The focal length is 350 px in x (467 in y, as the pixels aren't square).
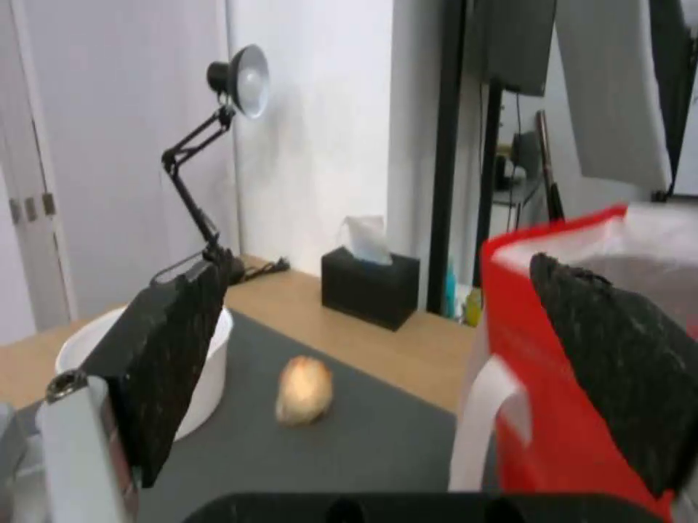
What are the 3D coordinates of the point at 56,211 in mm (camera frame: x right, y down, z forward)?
(-809, -100, 966)

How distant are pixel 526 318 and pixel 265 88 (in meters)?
0.847

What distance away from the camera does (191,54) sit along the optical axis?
113.7cm

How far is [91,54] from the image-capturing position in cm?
99.2

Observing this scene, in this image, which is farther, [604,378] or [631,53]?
[631,53]

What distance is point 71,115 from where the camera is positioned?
0.991m

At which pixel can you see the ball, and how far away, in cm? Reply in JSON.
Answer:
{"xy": [305, 388], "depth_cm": 52.2}

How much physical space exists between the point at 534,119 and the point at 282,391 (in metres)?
2.628

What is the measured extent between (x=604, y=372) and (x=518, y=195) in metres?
2.024

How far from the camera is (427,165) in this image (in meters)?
1.013

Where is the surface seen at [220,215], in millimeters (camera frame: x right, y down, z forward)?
(-424, -110, 1158)

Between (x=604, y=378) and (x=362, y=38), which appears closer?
(x=604, y=378)

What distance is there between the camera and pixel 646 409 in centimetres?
7.8

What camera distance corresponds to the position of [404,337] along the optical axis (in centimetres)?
75.5

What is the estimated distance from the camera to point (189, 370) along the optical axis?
9.3 cm

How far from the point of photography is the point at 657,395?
0.247 ft

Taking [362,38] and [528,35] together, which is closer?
[362,38]

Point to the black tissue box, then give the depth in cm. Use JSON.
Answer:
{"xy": [371, 286], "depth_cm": 77.5}

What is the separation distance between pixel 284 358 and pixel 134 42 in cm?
90.6
